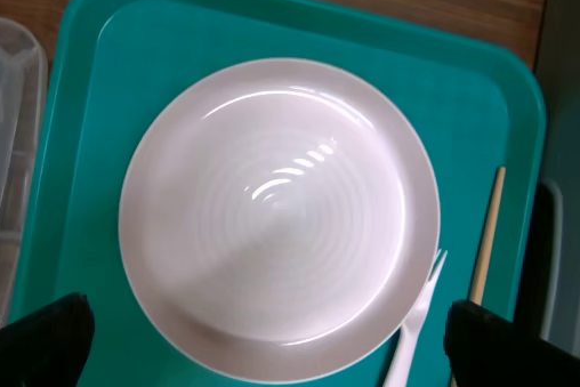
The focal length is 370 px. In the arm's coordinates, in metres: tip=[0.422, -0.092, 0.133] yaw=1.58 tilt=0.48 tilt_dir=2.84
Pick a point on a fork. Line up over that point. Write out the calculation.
Fork: pixel (404, 354)
Spot straight below the gripper: (234, 238)
Error right in the picture: about 0.108 m
Error up in the picture: about -0.075 m
Picture right, in the arm's axes = (cos(yaw), sin(yaw)) = (cos(1.58), sin(1.58)) = (-0.009, 1.000)
Picture up, in the arm's axes = (-sin(yaw), cos(yaw)) = (-1.000, -0.009)
Move = error right * picture right + error up * picture up = 0.108 * (-0.009, 1.000) + (-0.075) * (-1.000, -0.009) = (0.074, 0.109) m
Target = tip + move = (0.422, -0.092) + (0.074, 0.109) = (0.496, 0.017) m
Distance to move = sqrt(0.074^2 + 0.109^2) = 0.132 m
Lined up before moving (within 0.02 m)? 0.132 >= 0.02, so no
